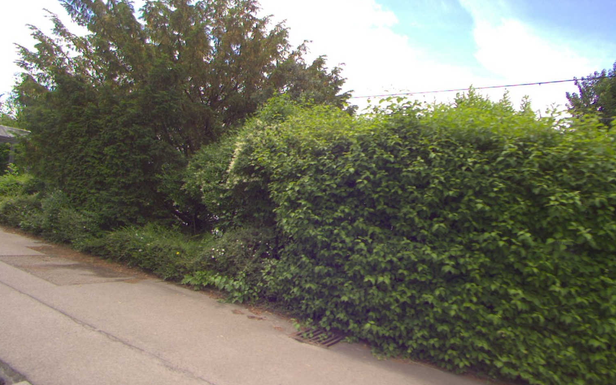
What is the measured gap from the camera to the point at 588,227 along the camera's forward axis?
3.19 metres

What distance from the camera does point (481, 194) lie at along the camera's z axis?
376 centimetres

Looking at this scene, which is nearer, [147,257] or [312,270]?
[312,270]

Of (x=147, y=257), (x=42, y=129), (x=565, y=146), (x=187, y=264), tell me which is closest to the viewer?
(x=565, y=146)

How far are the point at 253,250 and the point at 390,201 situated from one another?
2518 mm

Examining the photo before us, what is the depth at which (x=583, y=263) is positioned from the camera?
128 inches

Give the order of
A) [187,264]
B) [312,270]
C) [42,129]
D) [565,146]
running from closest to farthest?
[565,146] < [312,270] < [187,264] < [42,129]

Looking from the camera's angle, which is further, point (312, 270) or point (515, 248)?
point (312, 270)

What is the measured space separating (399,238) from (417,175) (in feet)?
2.26

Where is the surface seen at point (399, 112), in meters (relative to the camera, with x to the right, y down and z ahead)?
(1.03, -0.86, 4.46)

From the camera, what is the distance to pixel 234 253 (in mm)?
5902

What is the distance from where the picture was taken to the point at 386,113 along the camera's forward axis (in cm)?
505

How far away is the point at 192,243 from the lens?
6991 mm

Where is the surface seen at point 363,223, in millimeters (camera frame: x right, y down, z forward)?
(615, 328, 4374)

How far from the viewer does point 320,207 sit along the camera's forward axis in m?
4.76

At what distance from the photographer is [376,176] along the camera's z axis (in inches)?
168

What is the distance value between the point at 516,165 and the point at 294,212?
264 centimetres

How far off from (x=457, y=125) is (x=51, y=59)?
815 centimetres

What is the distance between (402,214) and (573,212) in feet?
5.08

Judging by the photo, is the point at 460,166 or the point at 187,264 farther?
the point at 187,264

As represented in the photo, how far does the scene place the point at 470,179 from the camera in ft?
12.3

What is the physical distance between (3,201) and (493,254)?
13.0 metres

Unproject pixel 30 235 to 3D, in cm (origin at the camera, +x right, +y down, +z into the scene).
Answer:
(-619, 95, 941)
